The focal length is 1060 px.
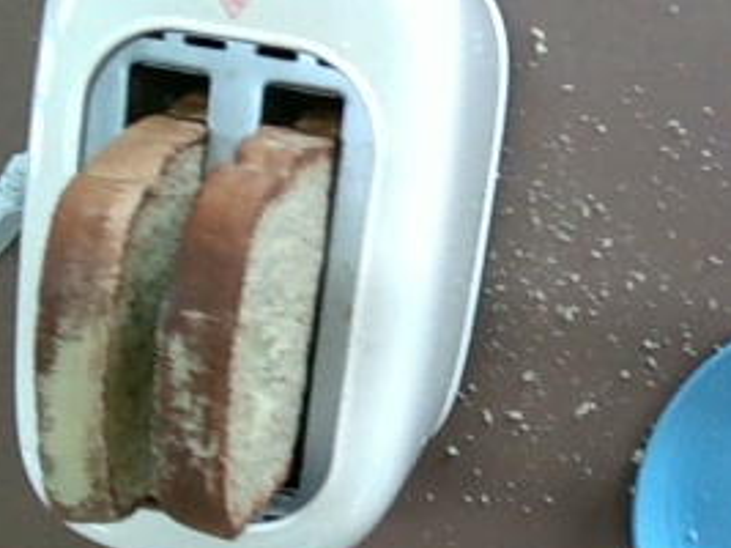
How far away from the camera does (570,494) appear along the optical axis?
49.0cm

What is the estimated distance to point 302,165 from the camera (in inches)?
11.81

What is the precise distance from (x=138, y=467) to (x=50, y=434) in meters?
0.038

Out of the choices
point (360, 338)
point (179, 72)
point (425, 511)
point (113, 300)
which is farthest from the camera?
point (425, 511)

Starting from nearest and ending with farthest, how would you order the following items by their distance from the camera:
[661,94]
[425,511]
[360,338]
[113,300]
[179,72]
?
[113,300], [360,338], [179,72], [661,94], [425,511]

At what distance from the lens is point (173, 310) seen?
265mm

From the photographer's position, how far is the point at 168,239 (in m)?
0.312

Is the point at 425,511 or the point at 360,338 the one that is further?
the point at 425,511

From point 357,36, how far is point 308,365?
0.336 feet

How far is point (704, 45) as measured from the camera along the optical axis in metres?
0.449

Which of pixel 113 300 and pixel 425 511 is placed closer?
pixel 113 300

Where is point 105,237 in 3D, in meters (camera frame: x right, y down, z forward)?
(-0.062, -0.009, 0.274)

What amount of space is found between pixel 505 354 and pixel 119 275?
9.72 inches

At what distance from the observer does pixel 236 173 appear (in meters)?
0.276

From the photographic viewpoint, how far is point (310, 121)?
0.348 m

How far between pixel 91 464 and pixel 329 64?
0.132m

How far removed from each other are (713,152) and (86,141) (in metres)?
0.262

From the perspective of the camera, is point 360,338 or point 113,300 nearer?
point 113,300

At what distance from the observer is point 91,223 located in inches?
10.81

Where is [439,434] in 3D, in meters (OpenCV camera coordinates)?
(0.036, 0.076, 0.499)

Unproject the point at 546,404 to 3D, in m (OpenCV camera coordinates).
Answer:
(0.084, 0.061, 0.486)

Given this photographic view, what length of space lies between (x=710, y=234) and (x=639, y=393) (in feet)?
0.263

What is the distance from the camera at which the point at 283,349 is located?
0.314m
